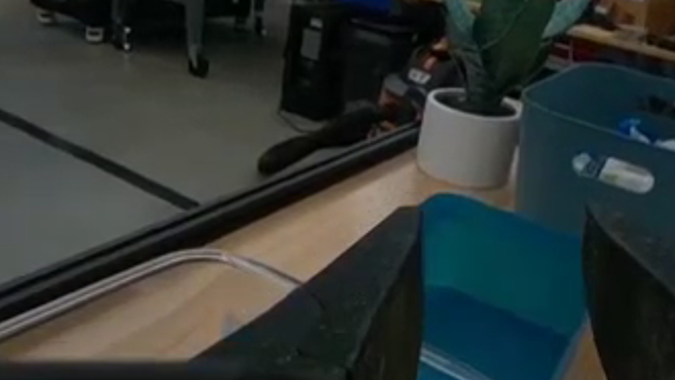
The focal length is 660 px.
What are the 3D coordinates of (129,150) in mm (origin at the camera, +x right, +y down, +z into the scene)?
(-846, -174, 2935)

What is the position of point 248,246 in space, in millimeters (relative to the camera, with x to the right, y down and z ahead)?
(-61, 39, 497)

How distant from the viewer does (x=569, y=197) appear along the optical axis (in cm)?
49.9

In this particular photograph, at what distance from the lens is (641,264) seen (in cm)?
7.7

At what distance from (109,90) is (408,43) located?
1556 mm

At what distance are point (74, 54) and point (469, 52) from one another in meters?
3.853

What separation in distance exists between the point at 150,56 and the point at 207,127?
3.938ft

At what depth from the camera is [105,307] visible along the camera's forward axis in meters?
0.415

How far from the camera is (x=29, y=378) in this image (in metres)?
0.038

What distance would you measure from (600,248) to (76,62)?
13.708 feet

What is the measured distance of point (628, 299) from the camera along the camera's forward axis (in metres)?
0.082

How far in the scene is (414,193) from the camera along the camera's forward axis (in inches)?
24.45

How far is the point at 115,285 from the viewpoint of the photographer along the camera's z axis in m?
0.429

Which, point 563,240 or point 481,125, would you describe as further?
point 481,125

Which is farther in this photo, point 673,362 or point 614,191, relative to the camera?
point 614,191

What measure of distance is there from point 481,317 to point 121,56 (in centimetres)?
403.3

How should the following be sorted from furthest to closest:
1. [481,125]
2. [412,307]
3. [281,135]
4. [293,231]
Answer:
[281,135] > [481,125] > [293,231] > [412,307]

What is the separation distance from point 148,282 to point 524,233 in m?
0.240

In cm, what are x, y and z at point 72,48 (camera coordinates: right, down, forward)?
(-154.6, -85.4, 417.1)

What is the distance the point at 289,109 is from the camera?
3.666 metres

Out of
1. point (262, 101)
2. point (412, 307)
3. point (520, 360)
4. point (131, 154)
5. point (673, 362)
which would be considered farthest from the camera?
point (262, 101)

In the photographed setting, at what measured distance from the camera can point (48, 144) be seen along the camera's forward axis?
289.5 cm

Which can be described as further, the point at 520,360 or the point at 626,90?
the point at 626,90
